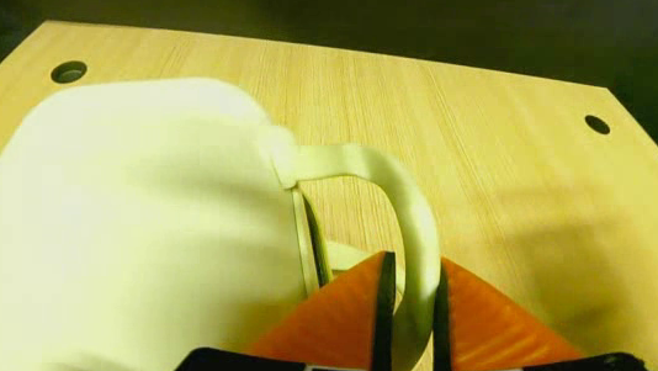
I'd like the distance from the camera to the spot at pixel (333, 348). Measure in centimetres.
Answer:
9.5 centimetres.
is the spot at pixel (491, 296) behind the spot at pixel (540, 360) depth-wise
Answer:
Yep.
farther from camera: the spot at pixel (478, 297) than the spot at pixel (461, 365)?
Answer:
Yep.
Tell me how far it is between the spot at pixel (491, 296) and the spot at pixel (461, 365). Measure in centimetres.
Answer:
3.9 centimetres.
